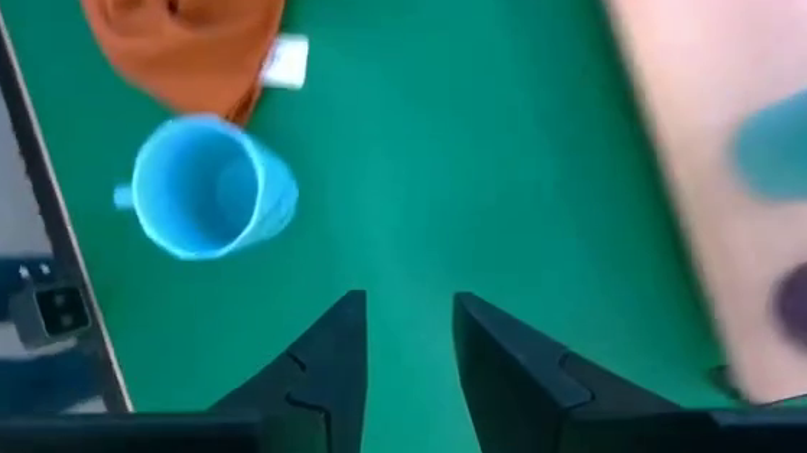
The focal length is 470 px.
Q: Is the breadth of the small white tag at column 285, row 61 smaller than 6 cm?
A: Yep.
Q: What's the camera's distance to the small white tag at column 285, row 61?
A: 0.388 m.
